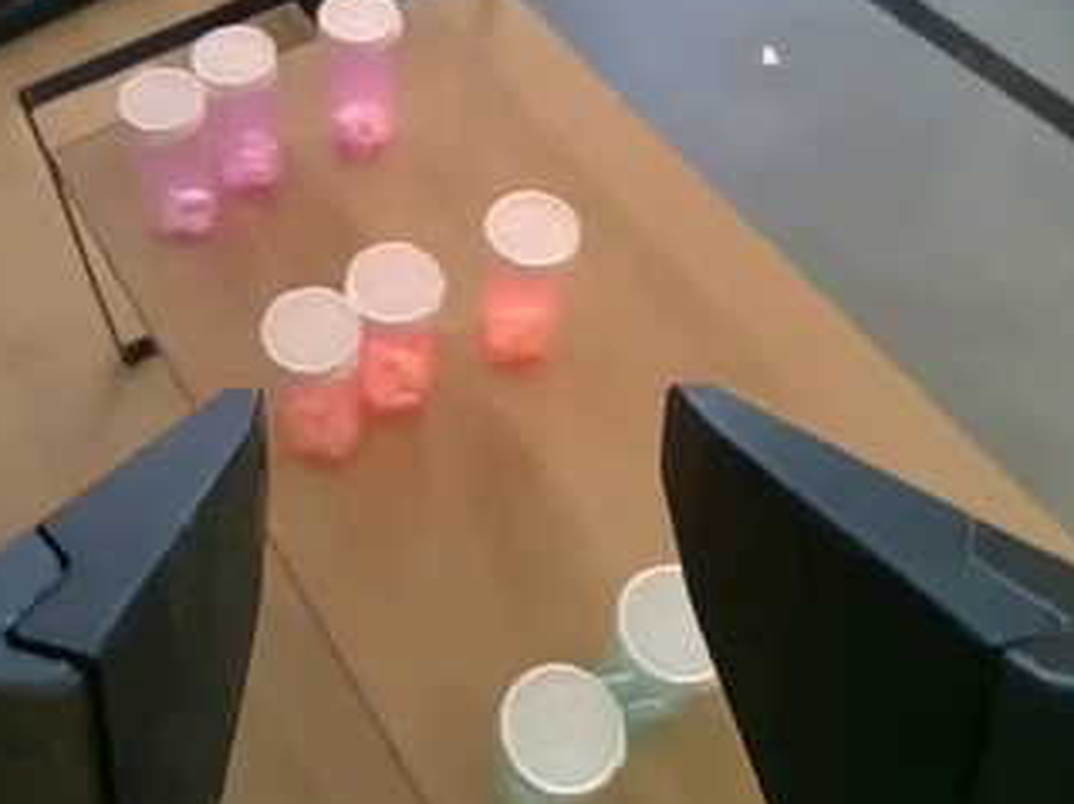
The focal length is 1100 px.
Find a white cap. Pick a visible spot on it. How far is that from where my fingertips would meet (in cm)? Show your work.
Where the fingertips would meet: pixel (485, 429), depth ≈ 10.9 cm
White cap: pixel (393, 278), depth ≈ 29.7 cm
Ahead = object depth - fingertip depth = 29.7 - 10.9 = 18.8 cm
Right of the fingertips ≈ -0.6 cm
Down from the fingertips ≈ -0.9 cm
Distance = √(ahead² + right² + down²) = √(18.8² + (-0.6)² + (-0.9)²) = 18.8 cm
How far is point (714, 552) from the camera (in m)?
0.094
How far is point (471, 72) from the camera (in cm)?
41.6
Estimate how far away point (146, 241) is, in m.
0.379
